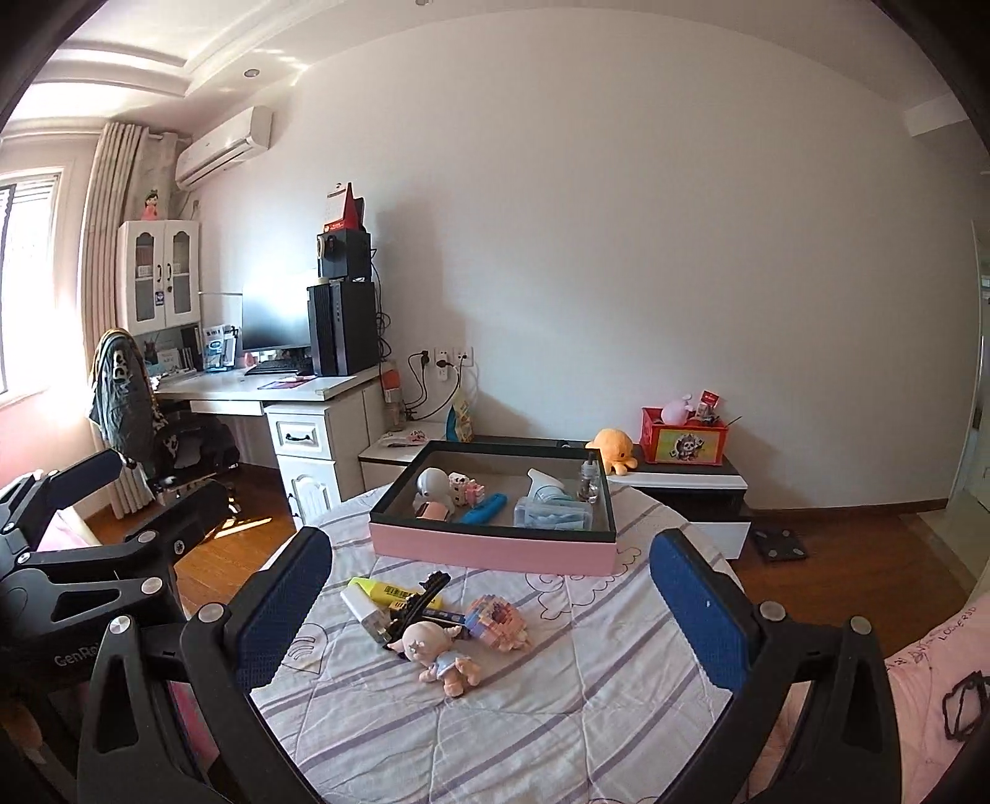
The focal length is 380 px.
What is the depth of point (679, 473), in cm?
128.6
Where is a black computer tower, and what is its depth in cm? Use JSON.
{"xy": [341, 308], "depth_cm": 132.6}
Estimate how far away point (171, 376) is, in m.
1.73
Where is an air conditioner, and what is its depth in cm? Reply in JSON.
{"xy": [232, 143], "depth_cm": 135.5}
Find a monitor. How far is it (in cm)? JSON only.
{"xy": [276, 313], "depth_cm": 159.4}
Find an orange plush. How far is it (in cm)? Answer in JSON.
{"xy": [610, 442], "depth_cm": 131.5}
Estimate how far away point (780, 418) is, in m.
1.39
